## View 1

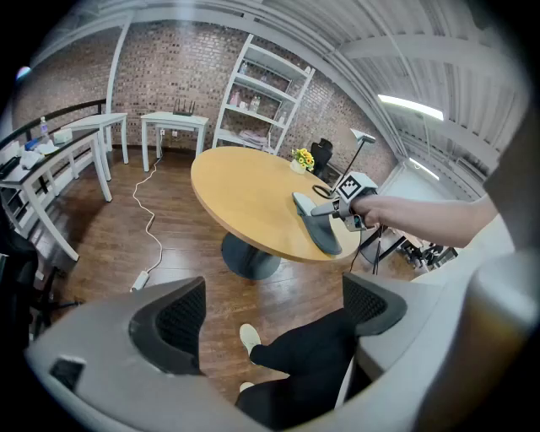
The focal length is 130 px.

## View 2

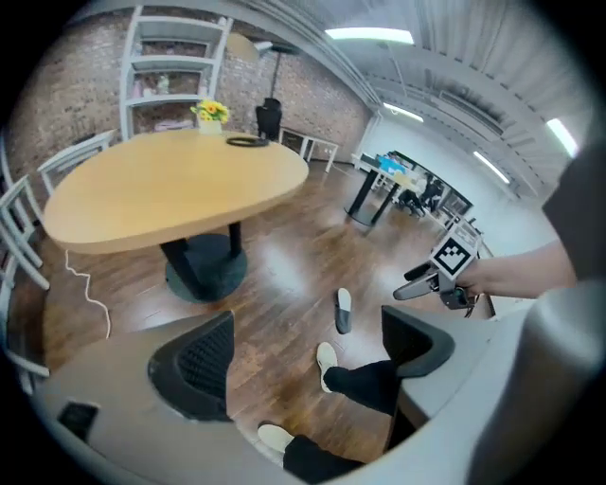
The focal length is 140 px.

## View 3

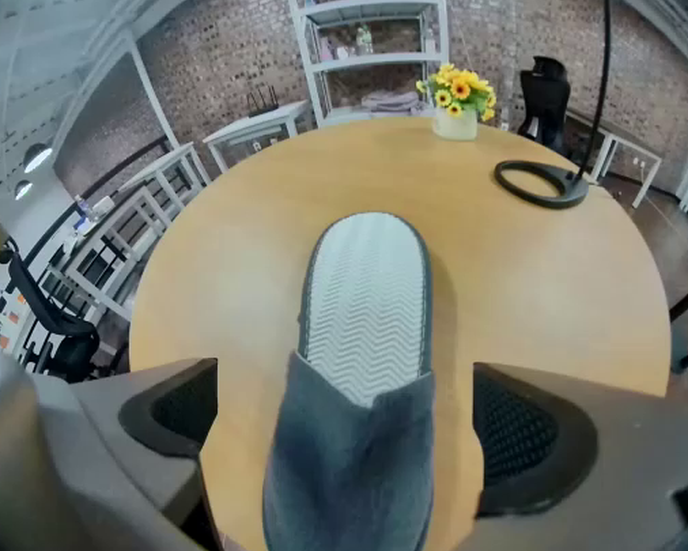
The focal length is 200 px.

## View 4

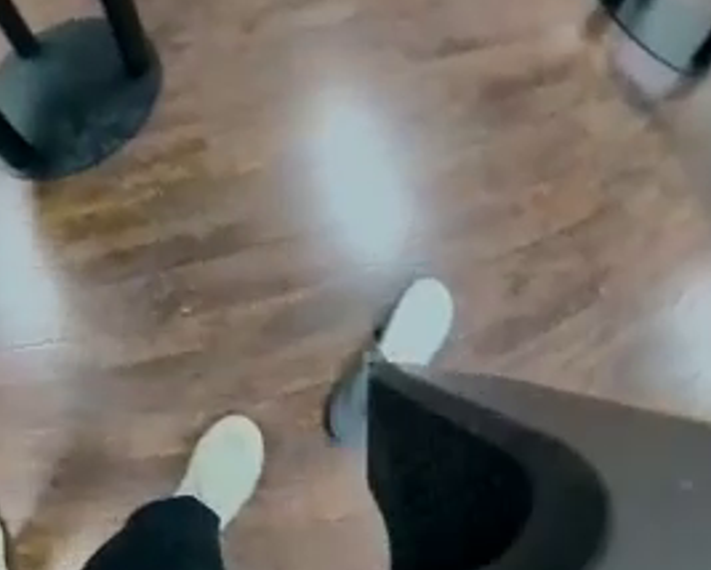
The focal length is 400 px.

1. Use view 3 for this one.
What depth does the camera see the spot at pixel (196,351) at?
19.3 centimetres, roughly.
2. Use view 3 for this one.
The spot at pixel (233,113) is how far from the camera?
That's 196.2 centimetres.
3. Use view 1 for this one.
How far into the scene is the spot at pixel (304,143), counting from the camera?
Looks like 277.6 centimetres.
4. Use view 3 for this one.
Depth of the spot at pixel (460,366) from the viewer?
It's roughly 14.6 centimetres from the lens.
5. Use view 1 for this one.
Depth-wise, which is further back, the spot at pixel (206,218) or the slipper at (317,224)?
I think the spot at pixel (206,218).
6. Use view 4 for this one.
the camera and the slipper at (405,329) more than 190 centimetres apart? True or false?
False.
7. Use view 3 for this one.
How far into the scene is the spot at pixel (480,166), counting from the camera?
The camera is 33.4 centimetres from the spot at pixel (480,166).
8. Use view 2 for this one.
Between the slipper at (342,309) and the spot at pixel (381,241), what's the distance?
About 134.5 centimetres apart.
